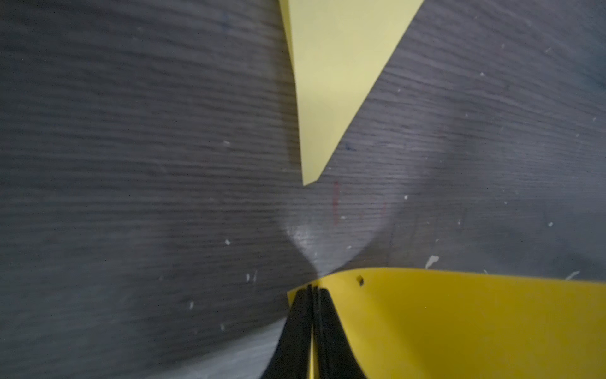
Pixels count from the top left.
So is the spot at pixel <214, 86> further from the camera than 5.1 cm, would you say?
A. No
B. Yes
B.
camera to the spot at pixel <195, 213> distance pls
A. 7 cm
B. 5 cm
A.
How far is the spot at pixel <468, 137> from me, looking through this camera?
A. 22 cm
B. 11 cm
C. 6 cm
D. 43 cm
B.
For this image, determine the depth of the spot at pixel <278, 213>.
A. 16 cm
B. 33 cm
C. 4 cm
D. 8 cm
D.
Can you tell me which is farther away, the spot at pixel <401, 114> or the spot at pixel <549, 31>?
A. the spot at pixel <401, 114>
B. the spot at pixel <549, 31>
B.
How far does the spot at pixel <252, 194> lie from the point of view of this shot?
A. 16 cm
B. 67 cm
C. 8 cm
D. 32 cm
C.
